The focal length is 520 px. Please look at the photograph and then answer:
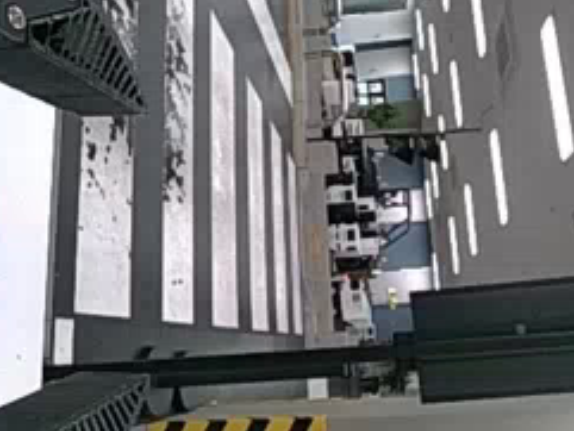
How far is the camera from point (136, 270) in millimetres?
2401

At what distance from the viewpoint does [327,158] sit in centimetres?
735.5

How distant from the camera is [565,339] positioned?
1368 mm

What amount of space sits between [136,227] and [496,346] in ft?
5.496

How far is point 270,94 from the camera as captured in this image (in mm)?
5585

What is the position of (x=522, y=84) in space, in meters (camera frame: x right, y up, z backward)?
(2.236, 1.243, -4.780)

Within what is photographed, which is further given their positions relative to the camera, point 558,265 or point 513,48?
point 513,48

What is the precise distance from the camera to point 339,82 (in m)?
7.741

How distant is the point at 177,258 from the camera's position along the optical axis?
9.382 feet

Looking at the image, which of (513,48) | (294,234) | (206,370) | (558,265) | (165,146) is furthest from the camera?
(294,234)

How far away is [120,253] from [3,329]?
72.93 inches

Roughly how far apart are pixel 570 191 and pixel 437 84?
12.384 ft

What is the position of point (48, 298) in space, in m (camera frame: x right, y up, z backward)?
(-0.789, -0.280, -1.772)

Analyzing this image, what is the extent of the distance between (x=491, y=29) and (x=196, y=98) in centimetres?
386.7

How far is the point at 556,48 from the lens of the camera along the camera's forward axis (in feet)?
13.272

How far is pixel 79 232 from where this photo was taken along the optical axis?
198.4 centimetres

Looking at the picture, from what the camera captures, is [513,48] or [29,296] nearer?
[29,296]

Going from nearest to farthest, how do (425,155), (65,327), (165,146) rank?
1. (65,327)
2. (165,146)
3. (425,155)

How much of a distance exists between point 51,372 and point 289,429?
40.30 inches

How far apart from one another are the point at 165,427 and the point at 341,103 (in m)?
6.201

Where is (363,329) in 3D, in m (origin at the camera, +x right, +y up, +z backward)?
(1.114, -1.662, -7.376)

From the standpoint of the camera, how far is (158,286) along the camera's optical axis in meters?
2.607

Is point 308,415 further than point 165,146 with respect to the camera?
No
